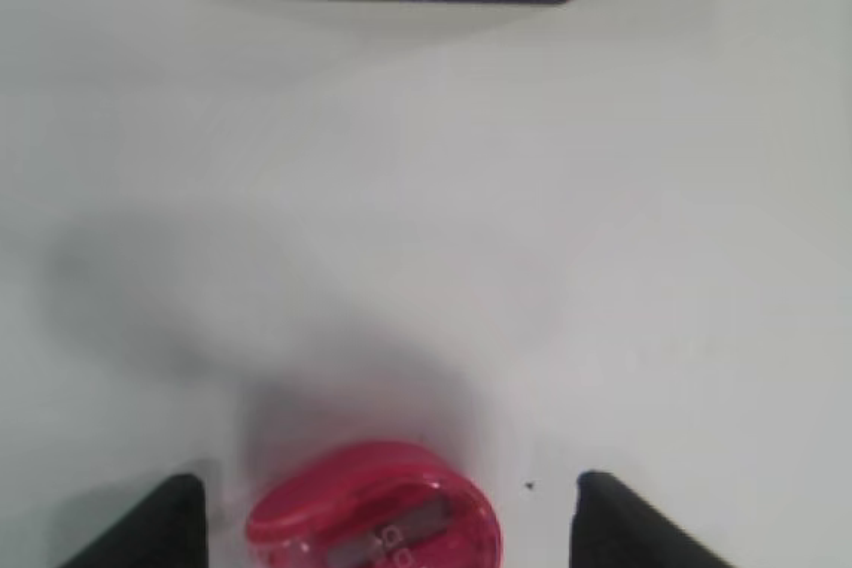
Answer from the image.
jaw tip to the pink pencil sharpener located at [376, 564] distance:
6 millimeters.
